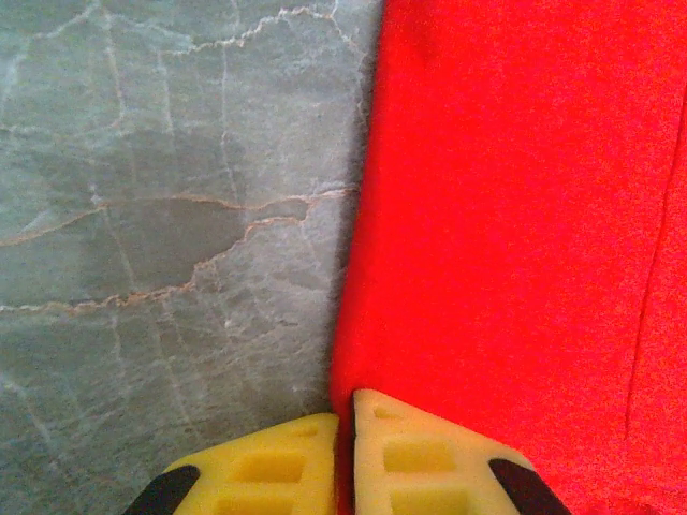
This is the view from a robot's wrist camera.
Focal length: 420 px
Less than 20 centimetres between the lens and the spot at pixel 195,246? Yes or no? Yes
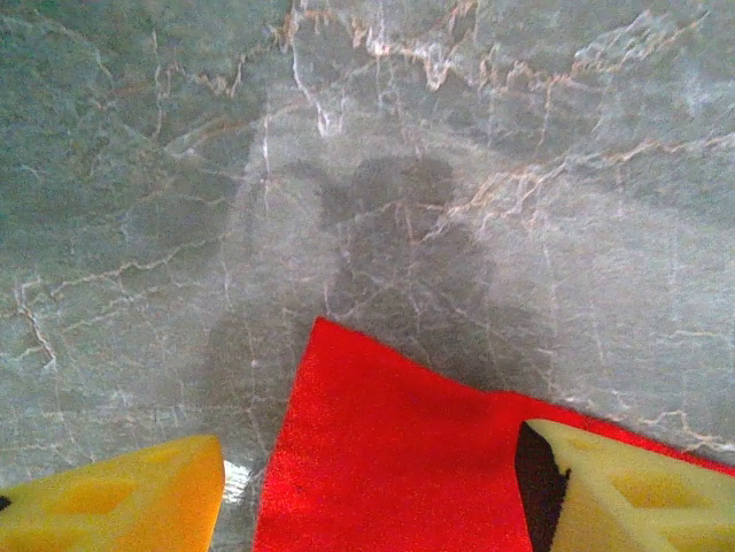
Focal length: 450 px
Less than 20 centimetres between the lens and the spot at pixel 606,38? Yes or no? Yes
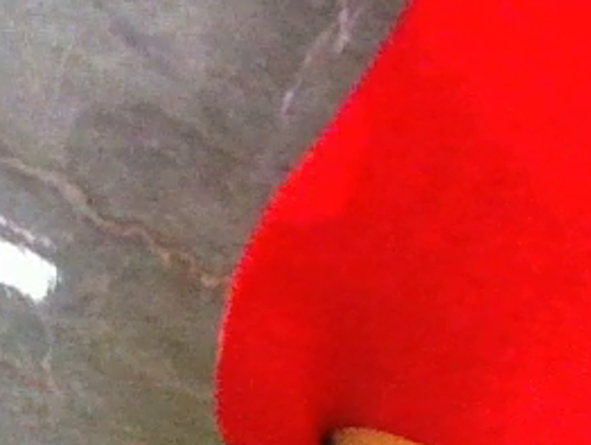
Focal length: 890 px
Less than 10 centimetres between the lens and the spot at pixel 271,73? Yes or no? Yes
